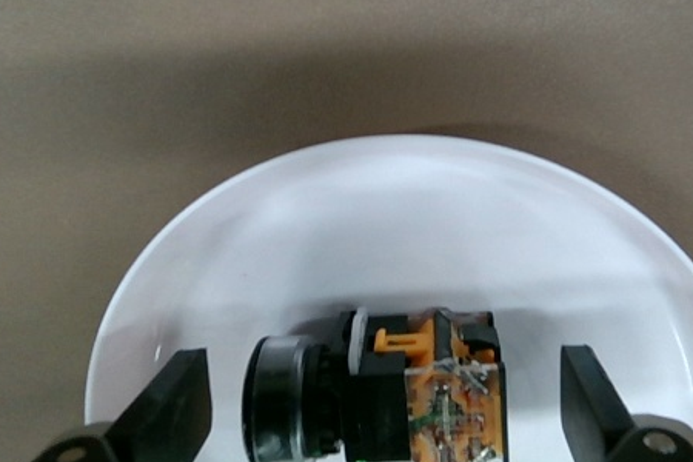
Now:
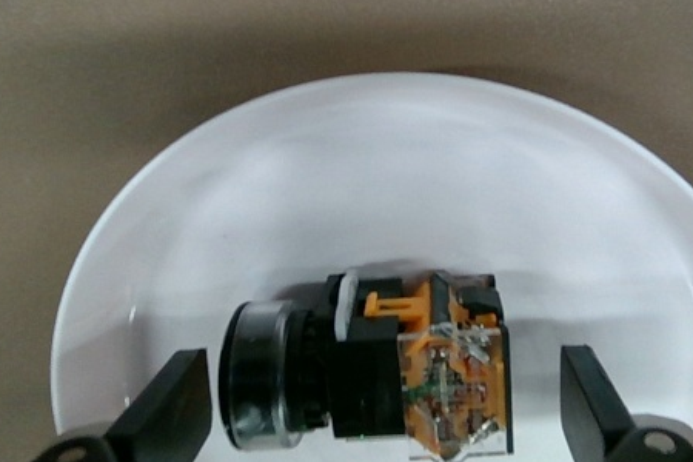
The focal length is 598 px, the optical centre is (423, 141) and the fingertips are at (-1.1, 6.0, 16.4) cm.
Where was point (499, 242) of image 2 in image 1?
[497, 281]
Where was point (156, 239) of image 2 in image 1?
[183, 278]
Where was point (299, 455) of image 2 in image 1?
out of view
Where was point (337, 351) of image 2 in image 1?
[350, 383]
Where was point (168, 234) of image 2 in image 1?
[195, 273]
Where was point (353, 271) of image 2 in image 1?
[363, 309]
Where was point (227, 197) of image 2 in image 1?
[249, 238]
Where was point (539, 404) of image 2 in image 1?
[534, 432]
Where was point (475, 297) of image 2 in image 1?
[474, 334]
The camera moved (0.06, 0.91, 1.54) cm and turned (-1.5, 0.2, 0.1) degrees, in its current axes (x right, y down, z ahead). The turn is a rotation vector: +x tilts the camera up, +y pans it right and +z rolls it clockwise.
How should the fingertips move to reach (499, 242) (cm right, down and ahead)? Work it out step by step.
Same point in image 1: (497, 281)
Lens distortion: small
With the camera's turn undone = (497, 281) rotated by (1.5, -0.2, -0.1) degrees = (495, 264)
Parallax in y = 264 - 242 = 22 px
Pixels from centre = 264 - 141 = 123 px
Depth = (focal length * move down - pixels from centre * move ahead) / parallax = (598 * 0.91 - 123 * 1.54) / 22 = (544.18 - 189.42) / 22 = 354.76 / 22 = 16.1 cm
Right of the camera = (x - centre x) * depth / focal length = (499 - 423) * 16.1 / 598 = 2.0 cm
Down from the camera = (y - centre y) * depth / focal length = (242 - 141) * 16.1 / 598 = 2.7 cm
Offset = (right, down, depth) - fingertips = (2.0, 2.7, 16.1) - (-1.1, 6.0, 16.4) = (3.1, -3.3, -0.3) cm
Is that point where the fingertips would close? no
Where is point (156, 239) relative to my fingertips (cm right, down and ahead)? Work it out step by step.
Same point in image 1: (183, 278)
Lens distortion: small
With the camera's turn undone = (183, 278) rotated by (1.5, -0.2, -0.1) degrees = (182, 262)
Parallax in x = 182 - 156 = 26 px
Pixels from centre = 182 - 423 = -241 px
Depth = (focal length * move right - pixels from centre * move ahead) / parallax = (598 * 0.06 - (-241) * 1.54) / 26 = (35.88 - (-371.14)) / 26 = 407.02 / 26 = 15.7 cm
Right of the camera = (x - centre x) * depth / focal length = (156 - 423) * 15.7 / 598 = -7.0 cm
Down from the camera = (y - centre y) * depth / focal length = (239 - 141) * 15.7 / 598 = 2.6 cm
Offset = (right, down, depth) - fingertips = (-7.0, 2.6, 15.7) - (-1.1, 6.0, 16.4) = (-5.9, -3.4, -0.7) cm
Is that point where the fingertips would close? no
